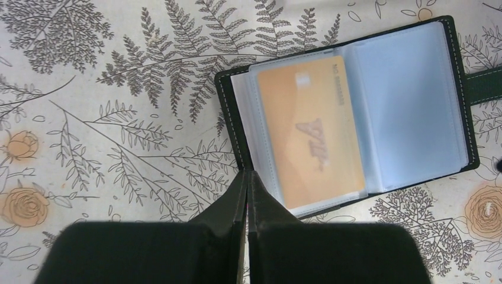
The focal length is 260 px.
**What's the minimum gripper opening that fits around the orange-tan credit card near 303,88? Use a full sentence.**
Measured across, the orange-tan credit card near 303,88 comes to 0.053 m.

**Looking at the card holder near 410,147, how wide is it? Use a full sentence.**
The estimated width of the card holder near 410,147 is 0.098 m.

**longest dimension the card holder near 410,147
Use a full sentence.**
Measured end to end, the card holder near 410,147 is approximately 0.152 m.

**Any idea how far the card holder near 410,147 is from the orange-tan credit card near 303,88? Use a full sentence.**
The card holder near 410,147 and the orange-tan credit card near 303,88 are 0.078 m apart.

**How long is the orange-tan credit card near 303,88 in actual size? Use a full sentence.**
The estimated length of the orange-tan credit card near 303,88 is 0.084 m.

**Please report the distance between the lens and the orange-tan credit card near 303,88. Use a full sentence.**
The orange-tan credit card near 303,88 has a depth from the camera of 0.151 m.

